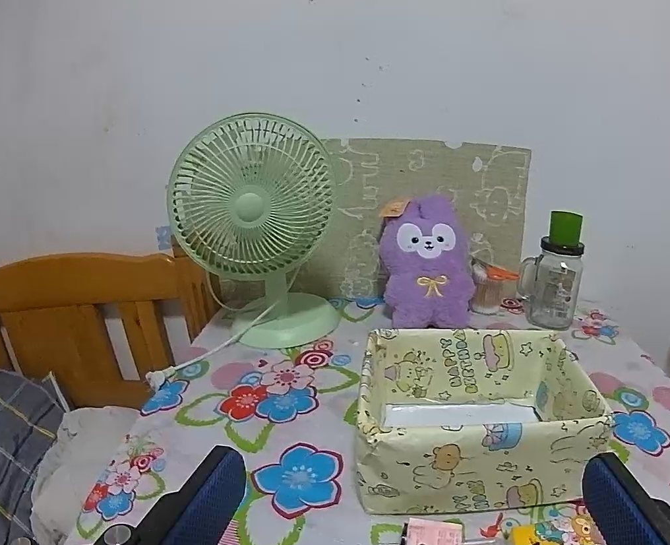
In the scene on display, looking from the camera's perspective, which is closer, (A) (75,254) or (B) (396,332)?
(B) (396,332)

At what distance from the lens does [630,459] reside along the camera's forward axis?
0.29 m

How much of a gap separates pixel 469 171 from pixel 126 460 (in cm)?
64.6

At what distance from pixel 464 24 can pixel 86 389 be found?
1.09 m

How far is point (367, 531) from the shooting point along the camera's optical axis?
26.9 centimetres

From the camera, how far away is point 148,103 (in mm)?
654

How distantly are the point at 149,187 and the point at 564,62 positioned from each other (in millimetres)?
776

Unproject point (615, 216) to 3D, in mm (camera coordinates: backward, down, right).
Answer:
(-633, -128, 521)

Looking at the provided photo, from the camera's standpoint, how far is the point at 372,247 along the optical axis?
706mm

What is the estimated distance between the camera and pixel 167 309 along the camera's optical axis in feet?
2.51

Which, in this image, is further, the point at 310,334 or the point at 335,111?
the point at 335,111

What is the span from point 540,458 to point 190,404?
0.39 m

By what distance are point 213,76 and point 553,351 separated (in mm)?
668

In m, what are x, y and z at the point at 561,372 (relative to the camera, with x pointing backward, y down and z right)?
(-0.327, 0.090, 0.210)

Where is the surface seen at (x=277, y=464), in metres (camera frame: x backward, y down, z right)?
(-0.349, 0.177, -0.060)

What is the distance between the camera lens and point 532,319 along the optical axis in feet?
1.95

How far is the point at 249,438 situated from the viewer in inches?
15.29

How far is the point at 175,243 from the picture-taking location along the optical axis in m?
0.69

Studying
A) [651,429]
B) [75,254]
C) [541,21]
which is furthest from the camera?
[75,254]

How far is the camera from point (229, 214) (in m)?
0.47

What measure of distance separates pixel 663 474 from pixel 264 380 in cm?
47.0

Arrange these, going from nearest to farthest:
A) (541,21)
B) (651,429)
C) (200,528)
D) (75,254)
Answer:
(200,528), (651,429), (541,21), (75,254)

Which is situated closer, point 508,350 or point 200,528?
point 200,528
